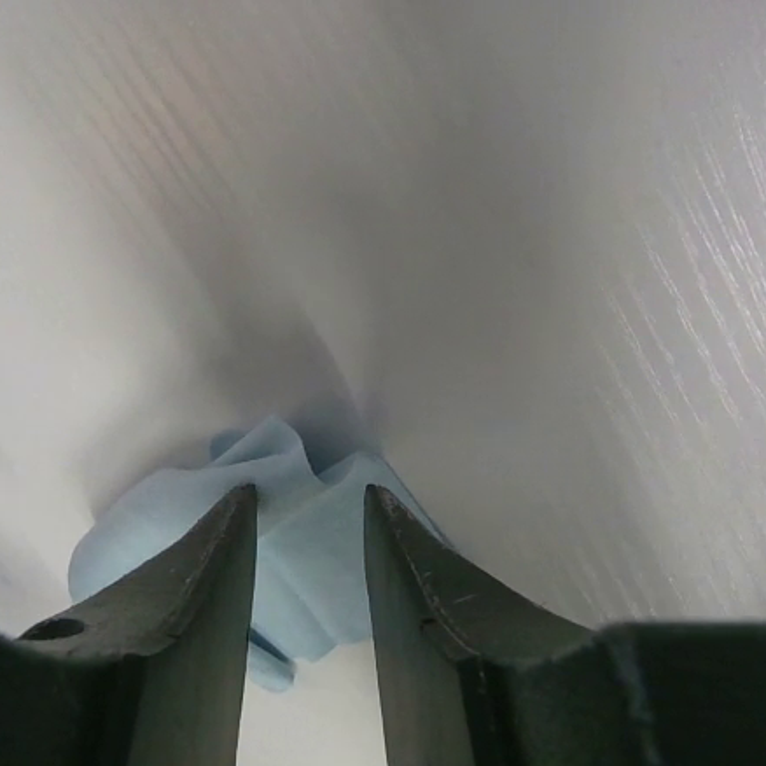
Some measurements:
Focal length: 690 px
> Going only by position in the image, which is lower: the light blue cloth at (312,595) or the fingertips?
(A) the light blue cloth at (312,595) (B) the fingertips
(A) the light blue cloth at (312,595)
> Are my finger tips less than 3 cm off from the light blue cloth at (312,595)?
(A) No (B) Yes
(A) No
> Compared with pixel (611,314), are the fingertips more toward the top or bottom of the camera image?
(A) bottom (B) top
(A) bottom
